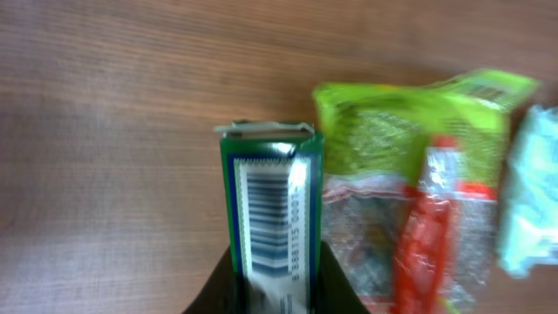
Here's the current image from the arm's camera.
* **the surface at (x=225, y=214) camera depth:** 0.170 m
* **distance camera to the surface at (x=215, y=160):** 0.164 m
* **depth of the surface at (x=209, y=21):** 0.149 m
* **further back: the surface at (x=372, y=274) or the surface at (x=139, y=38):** the surface at (x=372, y=274)
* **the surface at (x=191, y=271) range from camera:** 0.173 m
